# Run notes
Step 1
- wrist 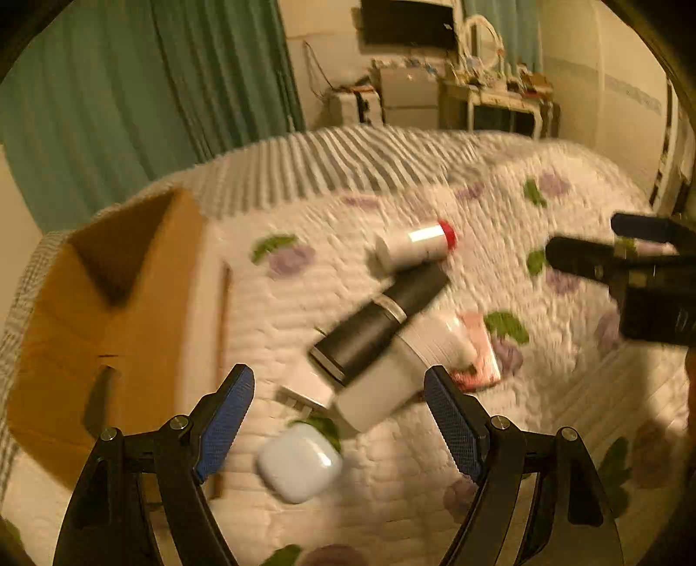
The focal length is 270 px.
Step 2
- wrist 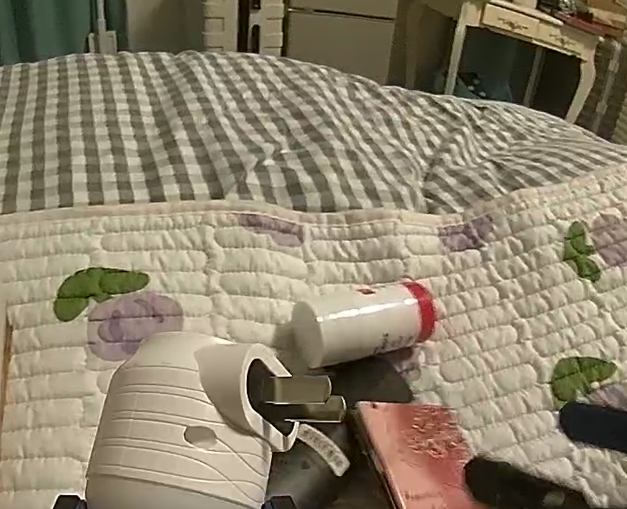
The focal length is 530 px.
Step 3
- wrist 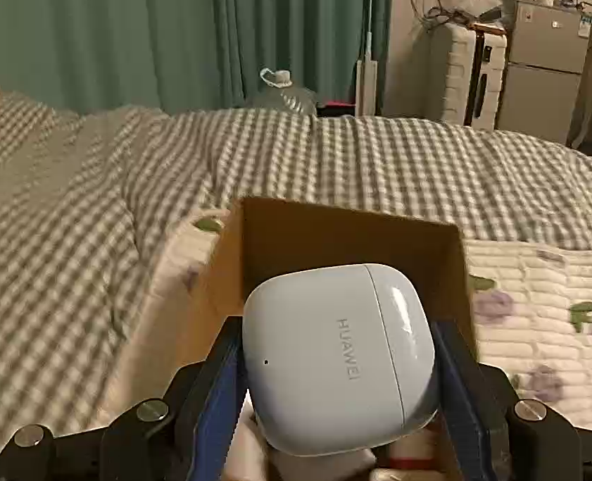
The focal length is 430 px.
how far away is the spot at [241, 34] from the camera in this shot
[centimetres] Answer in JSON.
{"result_cm": 217.5}
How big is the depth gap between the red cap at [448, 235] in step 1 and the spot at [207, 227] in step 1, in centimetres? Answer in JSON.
{"result_cm": 3.3}
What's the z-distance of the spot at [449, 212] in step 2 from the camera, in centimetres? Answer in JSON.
{"result_cm": 38.6}
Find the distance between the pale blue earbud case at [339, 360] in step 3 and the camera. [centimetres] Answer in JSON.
{"result_cm": 9.8}
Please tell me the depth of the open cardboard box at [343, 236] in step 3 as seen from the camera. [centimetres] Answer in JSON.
{"result_cm": 36.5}
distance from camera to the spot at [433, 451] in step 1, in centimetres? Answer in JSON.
{"result_cm": 15.4}
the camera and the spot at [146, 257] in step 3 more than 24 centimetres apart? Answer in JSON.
{"result": true}
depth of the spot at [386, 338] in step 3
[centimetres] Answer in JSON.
{"result_cm": 10.0}
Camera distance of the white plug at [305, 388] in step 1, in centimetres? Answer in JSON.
{"result_cm": 18.1}
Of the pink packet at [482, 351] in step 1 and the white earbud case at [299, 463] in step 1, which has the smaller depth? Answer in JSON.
{"result": "white earbud case"}
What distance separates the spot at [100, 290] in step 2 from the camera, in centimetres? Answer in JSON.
{"result_cm": 26.4}
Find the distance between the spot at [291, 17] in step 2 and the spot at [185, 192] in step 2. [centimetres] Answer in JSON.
{"result_cm": 160.9}
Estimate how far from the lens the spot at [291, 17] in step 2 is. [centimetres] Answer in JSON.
{"result_cm": 173.1}
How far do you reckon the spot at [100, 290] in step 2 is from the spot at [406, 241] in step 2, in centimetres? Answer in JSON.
{"result_cm": 19.1}
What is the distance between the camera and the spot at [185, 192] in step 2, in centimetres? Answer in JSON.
{"result_cm": 32.8}
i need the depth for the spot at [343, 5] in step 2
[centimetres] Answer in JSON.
{"result_cm": 176.5}
